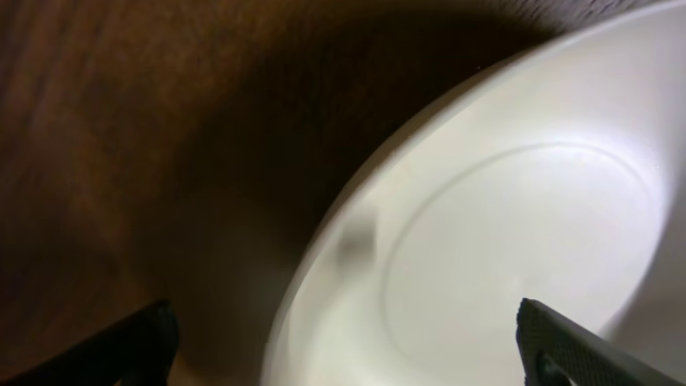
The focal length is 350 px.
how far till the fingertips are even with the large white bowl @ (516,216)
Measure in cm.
It's 4 cm.

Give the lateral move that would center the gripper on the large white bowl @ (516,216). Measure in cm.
About 6 cm right.

